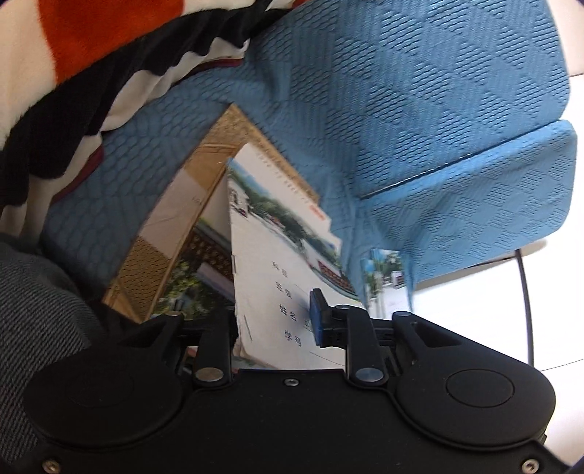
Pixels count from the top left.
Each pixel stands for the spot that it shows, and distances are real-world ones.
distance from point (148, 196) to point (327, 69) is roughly 327 mm
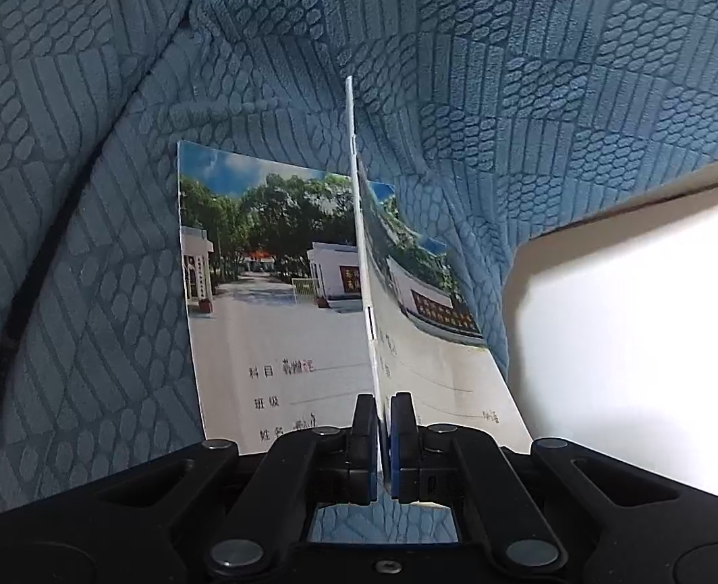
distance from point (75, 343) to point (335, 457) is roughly 136 mm
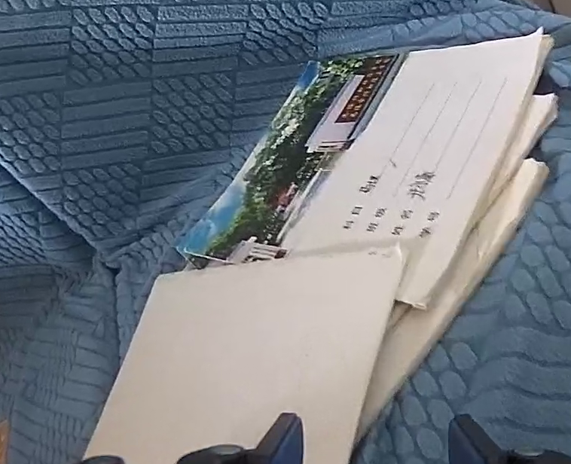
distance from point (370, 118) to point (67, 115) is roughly 206 mm
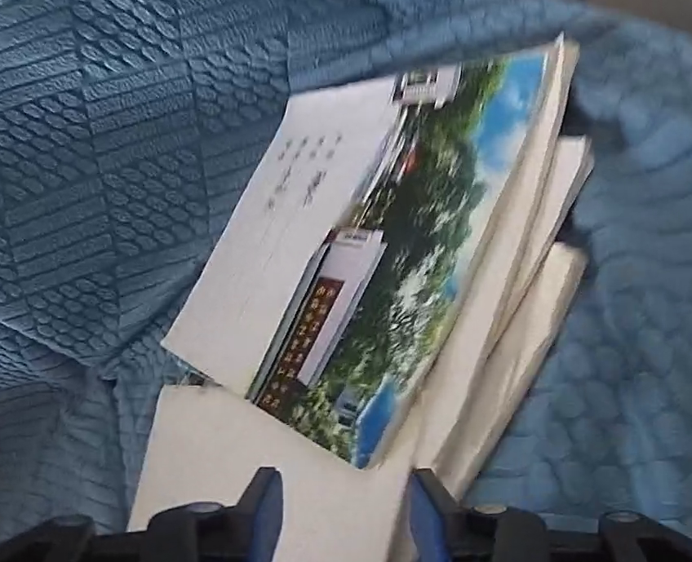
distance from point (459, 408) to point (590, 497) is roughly 47 mm
